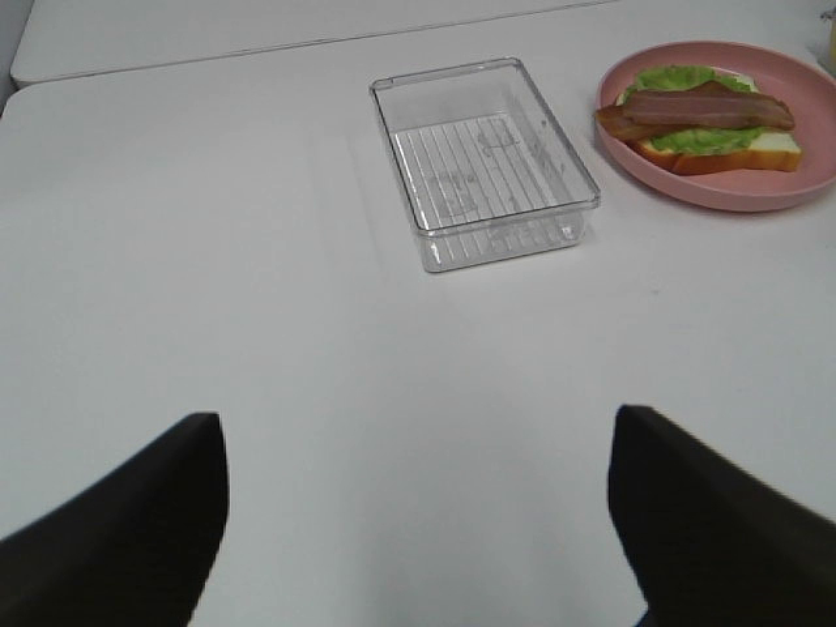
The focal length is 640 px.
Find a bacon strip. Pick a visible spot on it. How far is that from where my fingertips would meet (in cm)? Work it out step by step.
Where the fingertips would meet: at (415, 454), depth: about 12.1 cm
Bacon strip: at (712, 105), depth: about 52.9 cm
Ahead = object depth - fingertip depth = 52.9 - 12.1 = 40.8 cm
Right of the fingertips: about 24.2 cm
Down from the fingertips: about -17.8 cm
Total distance = sqrt(ahead^2 + right^2 + down^2) = sqrt(40.8^2 + 24.2^2 + (-17.8)^2) = 50.7 cm
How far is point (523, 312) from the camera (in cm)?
44.7
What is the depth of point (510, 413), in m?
0.396
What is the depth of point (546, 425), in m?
0.390
